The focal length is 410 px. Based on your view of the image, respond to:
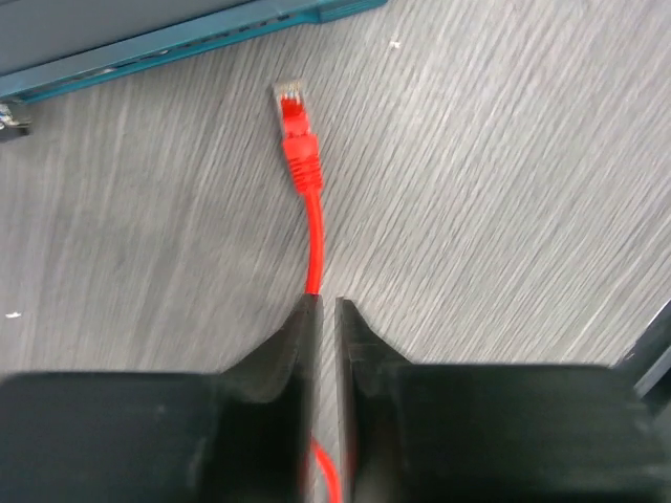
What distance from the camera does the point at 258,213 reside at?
7.01 inches

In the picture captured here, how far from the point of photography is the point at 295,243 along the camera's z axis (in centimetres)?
18.4

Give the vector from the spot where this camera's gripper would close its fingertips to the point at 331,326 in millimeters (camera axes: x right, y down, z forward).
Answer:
(1, 17, 51)

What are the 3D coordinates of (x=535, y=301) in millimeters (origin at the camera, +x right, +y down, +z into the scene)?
(96, 23, 197)

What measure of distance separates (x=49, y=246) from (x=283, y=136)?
0.381 feet

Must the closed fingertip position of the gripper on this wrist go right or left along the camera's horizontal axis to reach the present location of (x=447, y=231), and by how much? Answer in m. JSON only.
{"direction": "right", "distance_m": 0.053}

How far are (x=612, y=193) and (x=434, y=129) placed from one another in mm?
85

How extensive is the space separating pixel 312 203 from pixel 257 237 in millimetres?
30

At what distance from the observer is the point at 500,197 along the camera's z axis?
0.178m

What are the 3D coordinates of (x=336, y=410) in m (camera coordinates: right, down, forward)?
(0.000, 0.083, 0.219)

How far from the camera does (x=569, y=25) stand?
0.505ft

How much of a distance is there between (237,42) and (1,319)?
17.0 cm

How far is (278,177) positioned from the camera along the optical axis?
173 mm

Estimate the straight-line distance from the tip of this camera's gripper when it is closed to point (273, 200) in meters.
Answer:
0.054

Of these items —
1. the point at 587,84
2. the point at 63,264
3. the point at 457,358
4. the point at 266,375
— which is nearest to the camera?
the point at 266,375

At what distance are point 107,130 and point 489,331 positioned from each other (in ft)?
0.634

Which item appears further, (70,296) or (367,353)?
(70,296)

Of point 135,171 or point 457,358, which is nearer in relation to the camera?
point 135,171

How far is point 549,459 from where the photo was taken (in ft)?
0.098

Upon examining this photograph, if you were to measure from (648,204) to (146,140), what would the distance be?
21.8cm

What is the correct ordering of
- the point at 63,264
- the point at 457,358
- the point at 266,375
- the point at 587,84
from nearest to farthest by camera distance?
the point at 266,375, the point at 587,84, the point at 63,264, the point at 457,358

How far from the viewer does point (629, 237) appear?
0.186 metres

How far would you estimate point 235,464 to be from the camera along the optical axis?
0.046 metres

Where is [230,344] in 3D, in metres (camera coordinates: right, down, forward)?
(-0.052, 0.044, 0.202)

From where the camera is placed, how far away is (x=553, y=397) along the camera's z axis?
1.30 inches

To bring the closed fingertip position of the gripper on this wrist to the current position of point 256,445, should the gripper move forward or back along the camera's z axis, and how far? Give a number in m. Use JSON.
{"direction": "back", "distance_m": 0.097}

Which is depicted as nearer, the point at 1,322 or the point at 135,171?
the point at 135,171
